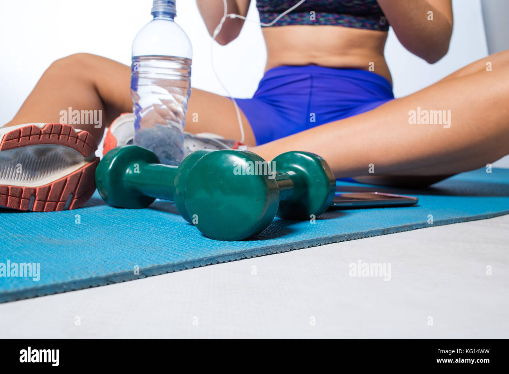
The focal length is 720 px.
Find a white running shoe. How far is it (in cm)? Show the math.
Position in the image: (190, 139)
Endpoints: (106, 132), (244, 145)
Apparent span = sqrt((244 - 106)**2 + (145 - 132)**2) = 139 px
True span ~ 23.6 cm
Distance = focal length * true span / apparent span = 720 * 23.6 / 139 = 122.2 cm
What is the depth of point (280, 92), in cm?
147.1
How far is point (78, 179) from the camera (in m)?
1.049
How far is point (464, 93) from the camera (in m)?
1.135
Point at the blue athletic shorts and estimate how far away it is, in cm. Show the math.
Position in the image: (310, 98)
Endpoints: (242, 111), (389, 83)
Apparent span = sqrt((389 - 242)**2 + (111 - 83)**2) = 150 px
True span ~ 29.8 cm
Distance = focal length * true span / apparent span = 720 * 29.8 / 150 = 143.0 cm
